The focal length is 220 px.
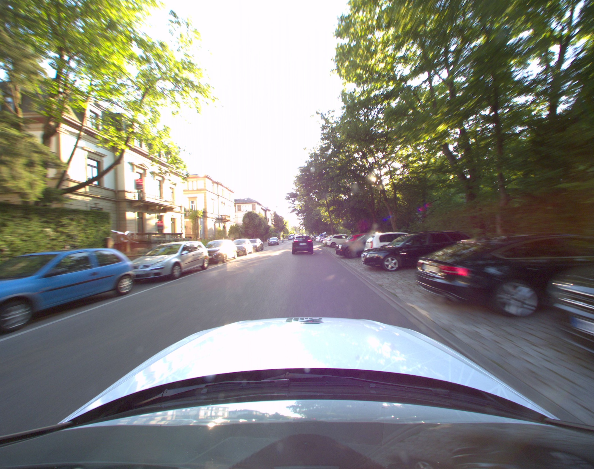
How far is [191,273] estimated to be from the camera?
9346mm

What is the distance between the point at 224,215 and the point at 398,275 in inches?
1684

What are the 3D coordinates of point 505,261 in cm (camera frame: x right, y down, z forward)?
(356, 49, 386)

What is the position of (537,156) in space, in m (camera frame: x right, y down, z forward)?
(6.92, -2.22, 6.51)

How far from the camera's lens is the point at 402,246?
8.85 m

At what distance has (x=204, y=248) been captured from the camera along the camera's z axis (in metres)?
11.4

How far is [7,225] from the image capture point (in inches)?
329

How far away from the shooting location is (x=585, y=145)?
554 cm

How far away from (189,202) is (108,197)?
20247mm

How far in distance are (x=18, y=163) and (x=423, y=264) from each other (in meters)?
12.6

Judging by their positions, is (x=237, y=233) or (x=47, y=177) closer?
(x=47, y=177)

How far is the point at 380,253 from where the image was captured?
8.71m

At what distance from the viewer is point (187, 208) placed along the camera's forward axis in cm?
3716

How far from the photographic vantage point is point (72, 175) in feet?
54.4

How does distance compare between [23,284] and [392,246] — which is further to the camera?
[392,246]

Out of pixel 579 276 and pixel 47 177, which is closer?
pixel 579 276

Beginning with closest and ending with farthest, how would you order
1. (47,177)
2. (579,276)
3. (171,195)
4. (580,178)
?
(579,276)
(580,178)
(47,177)
(171,195)

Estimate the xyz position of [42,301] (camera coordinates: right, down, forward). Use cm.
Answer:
(-522, 136, 448)

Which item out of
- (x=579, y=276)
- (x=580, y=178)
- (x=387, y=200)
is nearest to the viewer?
(x=579, y=276)

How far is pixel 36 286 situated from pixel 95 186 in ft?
62.2

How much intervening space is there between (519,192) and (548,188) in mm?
1658

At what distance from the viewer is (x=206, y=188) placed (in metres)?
39.2

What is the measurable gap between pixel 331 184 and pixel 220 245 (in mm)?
9227
